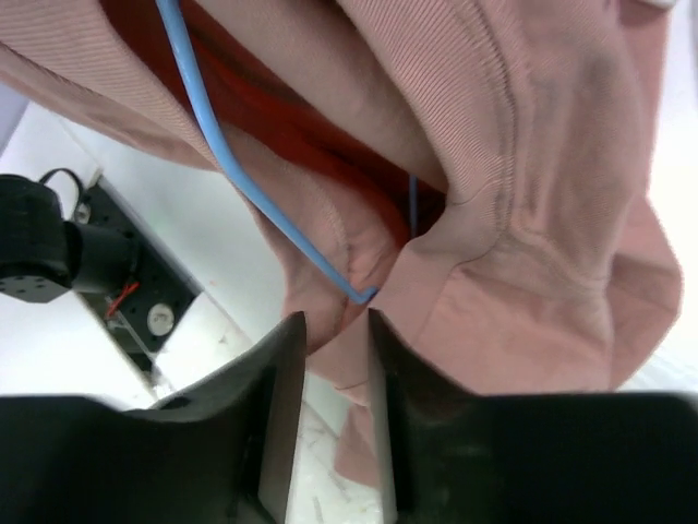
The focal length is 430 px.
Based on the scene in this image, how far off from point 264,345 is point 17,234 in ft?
0.97

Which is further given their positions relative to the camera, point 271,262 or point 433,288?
point 271,262

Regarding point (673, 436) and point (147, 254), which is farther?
point (147, 254)

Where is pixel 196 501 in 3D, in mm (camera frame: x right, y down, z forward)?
(-20, 31, 55)

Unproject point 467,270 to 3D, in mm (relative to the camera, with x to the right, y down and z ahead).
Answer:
(49, 2, 181)

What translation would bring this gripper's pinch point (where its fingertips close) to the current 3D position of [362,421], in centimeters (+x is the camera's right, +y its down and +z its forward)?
(1.3, 8.9, 14.8)

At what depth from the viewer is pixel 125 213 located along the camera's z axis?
0.45 metres

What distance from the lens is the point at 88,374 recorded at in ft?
1.48

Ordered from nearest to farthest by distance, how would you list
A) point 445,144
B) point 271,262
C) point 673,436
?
point 673,436 < point 445,144 < point 271,262

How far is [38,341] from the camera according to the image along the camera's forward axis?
49.1 centimetres

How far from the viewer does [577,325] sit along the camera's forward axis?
18.6 centimetres

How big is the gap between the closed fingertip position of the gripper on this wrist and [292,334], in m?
0.03

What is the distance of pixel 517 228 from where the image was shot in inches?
6.14

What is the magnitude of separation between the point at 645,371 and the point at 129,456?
0.928 feet

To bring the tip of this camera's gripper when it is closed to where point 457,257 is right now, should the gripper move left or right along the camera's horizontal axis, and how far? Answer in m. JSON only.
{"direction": "right", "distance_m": 0.048}

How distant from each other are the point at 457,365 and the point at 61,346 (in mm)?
468

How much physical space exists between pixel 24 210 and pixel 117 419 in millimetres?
358

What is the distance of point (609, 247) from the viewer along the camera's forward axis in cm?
15.3

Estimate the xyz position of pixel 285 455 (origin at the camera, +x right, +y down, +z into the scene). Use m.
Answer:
(-0.016, 0.045, 0.102)

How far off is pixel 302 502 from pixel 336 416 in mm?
70

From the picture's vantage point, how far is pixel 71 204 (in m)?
0.48

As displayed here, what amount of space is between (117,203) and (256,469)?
45.7 centimetres

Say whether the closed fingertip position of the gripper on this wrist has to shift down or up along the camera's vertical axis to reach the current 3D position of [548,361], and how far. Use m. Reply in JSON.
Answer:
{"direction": "down", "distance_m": 0.024}

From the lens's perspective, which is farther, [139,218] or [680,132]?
[139,218]

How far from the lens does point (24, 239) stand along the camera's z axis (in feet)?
1.01

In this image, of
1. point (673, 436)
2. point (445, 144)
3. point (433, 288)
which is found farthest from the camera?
point (433, 288)

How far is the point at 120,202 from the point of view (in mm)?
453
